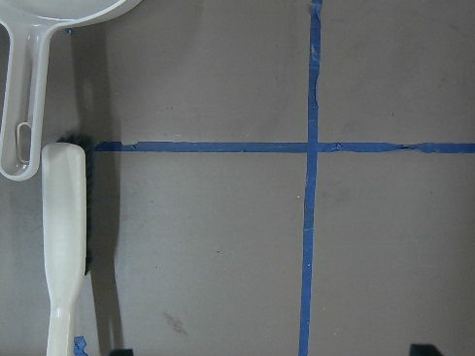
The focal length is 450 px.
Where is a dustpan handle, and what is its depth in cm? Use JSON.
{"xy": [29, 53], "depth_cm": 37.6}
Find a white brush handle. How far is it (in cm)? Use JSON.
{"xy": [63, 175], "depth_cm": 40.5}
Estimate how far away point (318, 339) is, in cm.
48.9
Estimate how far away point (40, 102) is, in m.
0.37
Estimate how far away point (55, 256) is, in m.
0.41
